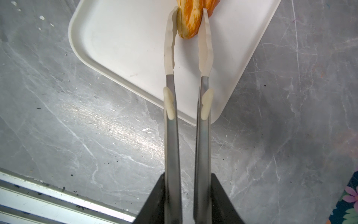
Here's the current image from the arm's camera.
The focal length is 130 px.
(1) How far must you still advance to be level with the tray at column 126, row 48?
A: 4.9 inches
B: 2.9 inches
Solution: A
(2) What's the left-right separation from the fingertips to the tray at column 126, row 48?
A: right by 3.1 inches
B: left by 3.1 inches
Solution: B
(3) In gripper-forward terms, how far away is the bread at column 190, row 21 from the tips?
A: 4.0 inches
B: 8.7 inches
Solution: A
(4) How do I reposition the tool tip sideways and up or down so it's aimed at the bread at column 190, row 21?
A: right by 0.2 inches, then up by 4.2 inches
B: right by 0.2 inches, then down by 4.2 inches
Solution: A
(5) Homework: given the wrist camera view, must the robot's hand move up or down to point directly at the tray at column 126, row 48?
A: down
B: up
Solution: B
